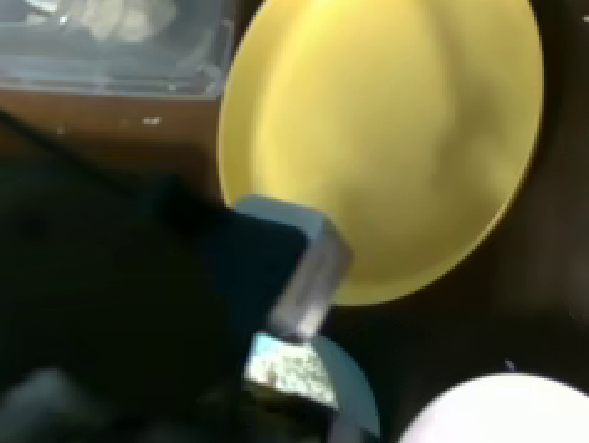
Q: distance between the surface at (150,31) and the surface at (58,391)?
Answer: 0.357 m
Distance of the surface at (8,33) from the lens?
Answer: 0.469 m
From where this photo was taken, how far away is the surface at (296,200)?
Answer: 0.426 m
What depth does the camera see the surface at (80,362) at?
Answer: 0.158 m
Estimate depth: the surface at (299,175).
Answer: 0.428 m
